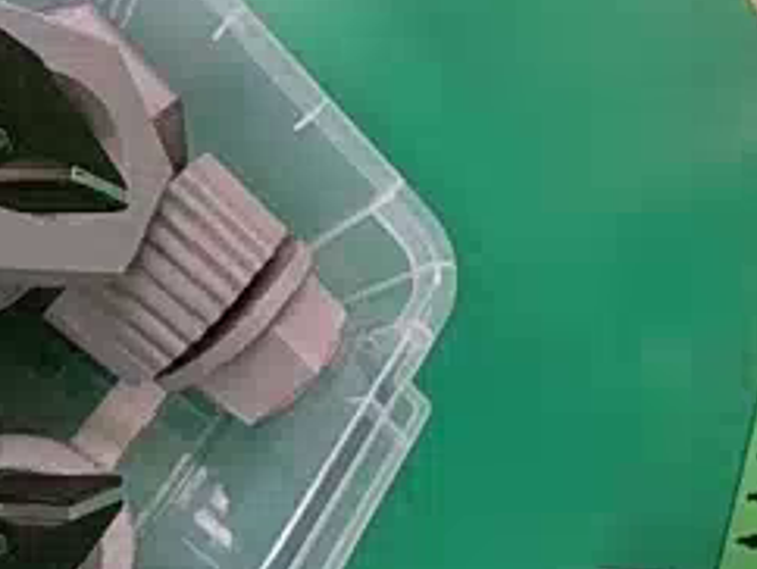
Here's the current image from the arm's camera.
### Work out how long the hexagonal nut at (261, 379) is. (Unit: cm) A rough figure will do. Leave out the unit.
7

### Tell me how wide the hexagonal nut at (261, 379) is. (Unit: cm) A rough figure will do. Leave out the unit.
3

